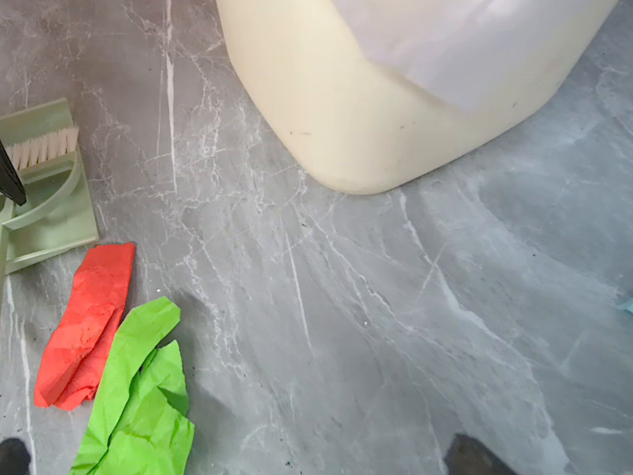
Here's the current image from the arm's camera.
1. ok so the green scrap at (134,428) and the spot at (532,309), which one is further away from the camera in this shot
spot at (532,309)
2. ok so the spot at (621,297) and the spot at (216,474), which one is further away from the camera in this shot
spot at (621,297)
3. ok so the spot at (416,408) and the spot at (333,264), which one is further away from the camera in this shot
spot at (333,264)
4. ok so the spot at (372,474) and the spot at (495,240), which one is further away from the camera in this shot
spot at (495,240)
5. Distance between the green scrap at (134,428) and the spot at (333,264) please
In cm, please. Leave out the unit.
12.9
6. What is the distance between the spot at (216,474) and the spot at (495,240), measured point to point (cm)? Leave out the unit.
18.4
